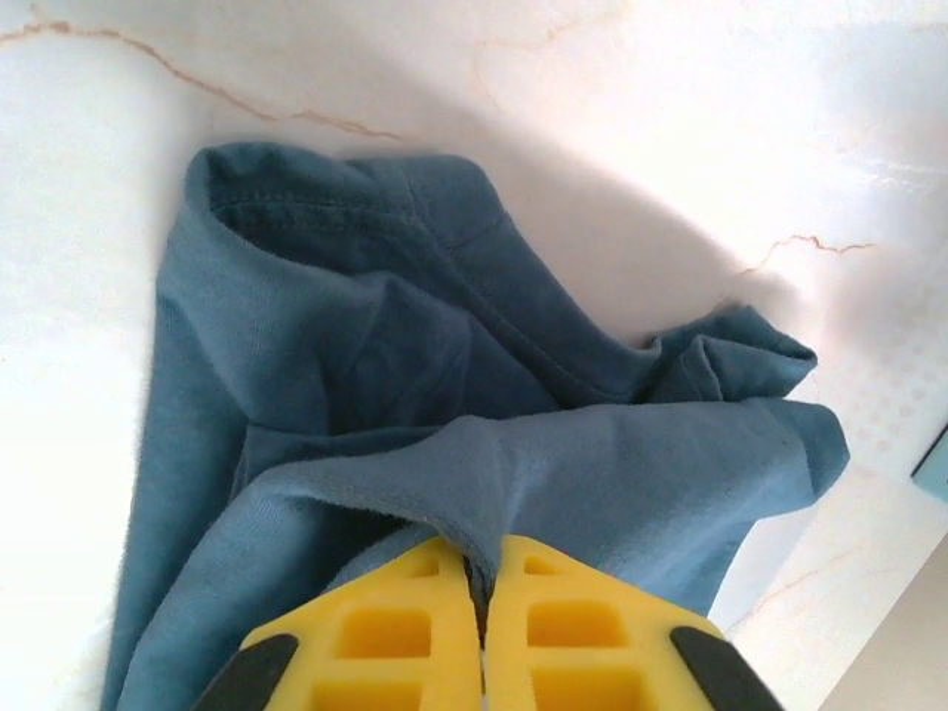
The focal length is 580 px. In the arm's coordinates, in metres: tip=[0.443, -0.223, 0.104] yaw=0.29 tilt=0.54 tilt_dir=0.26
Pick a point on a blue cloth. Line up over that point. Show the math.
Blue cloth: at (379, 381)
Where the gripper would land: (336, 385)
Offset right in the image: about 0.012 m
Offset up in the image: about -0.002 m
Image right, in the arm's axes = (cos(yaw), sin(yaw)) = (cos(0.29), sin(0.29)) = (0.958, 0.286)
Image up, in the arm's axes = (-sin(yaw), cos(yaw)) = (-0.286, 0.958)
Move = offset right * image right + offset up * image up = 0.012 * (0.958, 0.286) + (-0.002) * (-0.286, 0.958) = (0.012, 0.002) m
Goal = tip + move = (0.443, -0.223) + (0.012, 0.002) = (0.455, -0.221) m
Length of the move = sqrt(0.012^2 + 0.002^2) = 0.012 m
Already lined up (within 0.02 m)? 0.012 < 0.02, so yes
